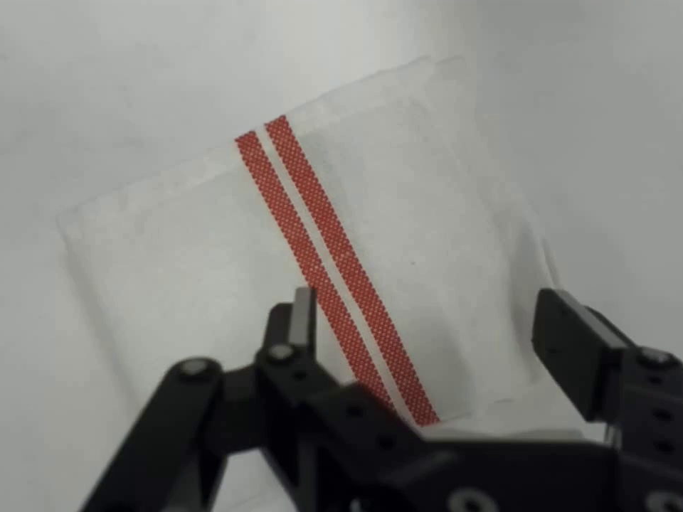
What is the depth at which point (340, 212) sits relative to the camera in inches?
8.77

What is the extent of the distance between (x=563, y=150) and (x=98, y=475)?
27.4 centimetres

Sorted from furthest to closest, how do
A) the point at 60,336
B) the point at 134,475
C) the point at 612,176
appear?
the point at 60,336 > the point at 612,176 > the point at 134,475

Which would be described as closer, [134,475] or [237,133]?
[134,475]

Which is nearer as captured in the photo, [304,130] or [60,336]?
[304,130]

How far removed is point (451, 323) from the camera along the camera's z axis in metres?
0.22

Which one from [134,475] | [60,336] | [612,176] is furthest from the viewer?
[60,336]

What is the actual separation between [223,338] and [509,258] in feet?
0.42

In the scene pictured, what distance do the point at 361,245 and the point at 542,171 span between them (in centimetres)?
8.4

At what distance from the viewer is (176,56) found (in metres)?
0.24

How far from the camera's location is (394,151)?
0.22 metres

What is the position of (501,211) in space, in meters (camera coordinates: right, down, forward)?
(0.068, -0.019, 0.224)

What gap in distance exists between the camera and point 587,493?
3.12 inches

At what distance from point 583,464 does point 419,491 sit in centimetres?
2.9

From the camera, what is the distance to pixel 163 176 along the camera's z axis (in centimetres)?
23.1

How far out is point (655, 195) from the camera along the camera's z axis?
0.22m

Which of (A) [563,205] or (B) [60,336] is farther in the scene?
(B) [60,336]

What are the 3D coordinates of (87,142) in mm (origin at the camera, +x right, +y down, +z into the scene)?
(-123, -55, 250)

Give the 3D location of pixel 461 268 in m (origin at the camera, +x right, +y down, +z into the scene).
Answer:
(0.051, 0.005, 0.223)

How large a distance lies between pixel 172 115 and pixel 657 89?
0.21 meters

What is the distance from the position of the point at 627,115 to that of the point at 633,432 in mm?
174

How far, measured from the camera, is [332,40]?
0.23 m

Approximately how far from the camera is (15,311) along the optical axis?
26.4cm
